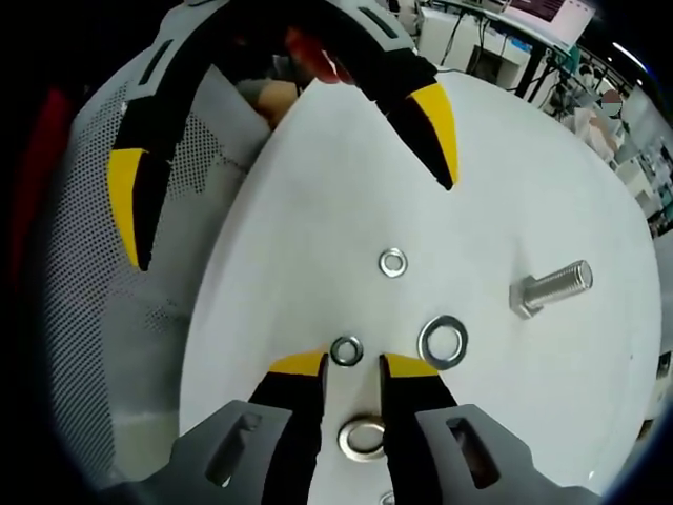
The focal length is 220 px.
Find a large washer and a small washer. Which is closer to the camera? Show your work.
Large washer: pixel (363, 438), depth ≈ 10.4 cm
Small washer: pixel (347, 349), depth ≈ 12.6 cm
Depths: 10.4 < 12.6
Answer: large washer
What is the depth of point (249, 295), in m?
0.14
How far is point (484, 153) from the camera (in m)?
0.18
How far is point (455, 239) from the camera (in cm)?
14.9
